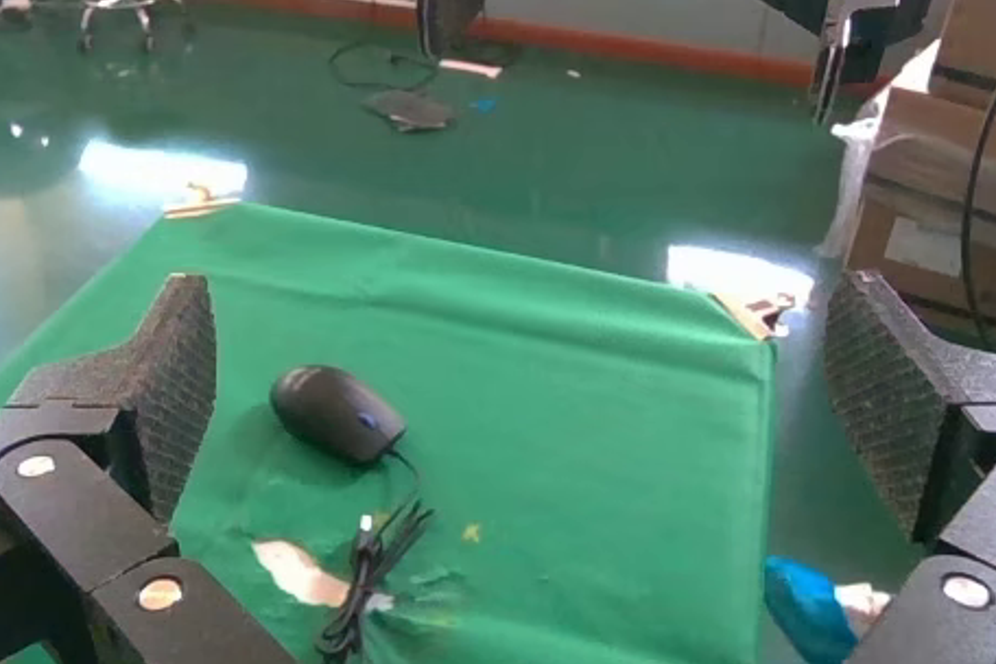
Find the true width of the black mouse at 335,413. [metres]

0.054 m wide.

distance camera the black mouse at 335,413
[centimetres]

Looks like 65.7 cm.

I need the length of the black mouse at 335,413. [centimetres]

9.6 cm end to end.

